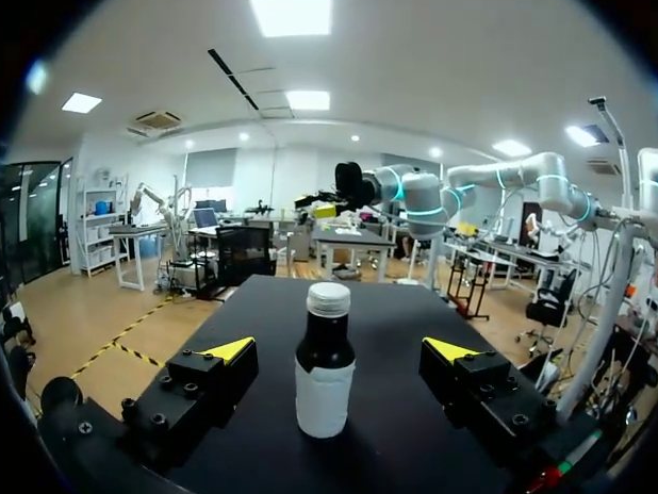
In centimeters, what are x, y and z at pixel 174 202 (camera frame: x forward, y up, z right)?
(257.9, 63.6, -216.8)

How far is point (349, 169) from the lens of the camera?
495 mm

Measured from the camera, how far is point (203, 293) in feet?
7.851

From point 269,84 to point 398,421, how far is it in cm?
302.5

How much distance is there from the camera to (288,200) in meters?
4.072

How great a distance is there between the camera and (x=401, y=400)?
10.74 inches

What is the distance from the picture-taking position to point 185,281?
93.84 inches

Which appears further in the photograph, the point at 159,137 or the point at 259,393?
the point at 159,137

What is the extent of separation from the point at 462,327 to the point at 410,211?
348 millimetres

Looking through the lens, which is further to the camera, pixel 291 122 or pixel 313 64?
pixel 291 122

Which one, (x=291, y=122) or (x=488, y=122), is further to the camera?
(x=291, y=122)

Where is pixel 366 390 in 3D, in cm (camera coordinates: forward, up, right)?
(30.3, -22.7, 5.9)

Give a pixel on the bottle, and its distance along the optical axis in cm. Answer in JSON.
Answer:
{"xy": [326, 366], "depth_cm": 19.0}

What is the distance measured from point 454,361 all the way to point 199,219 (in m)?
2.463

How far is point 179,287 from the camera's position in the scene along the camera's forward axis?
236.6 centimetres

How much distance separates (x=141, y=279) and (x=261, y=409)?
306.8cm

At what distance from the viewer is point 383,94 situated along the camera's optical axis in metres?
2.247

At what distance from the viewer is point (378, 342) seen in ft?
1.466
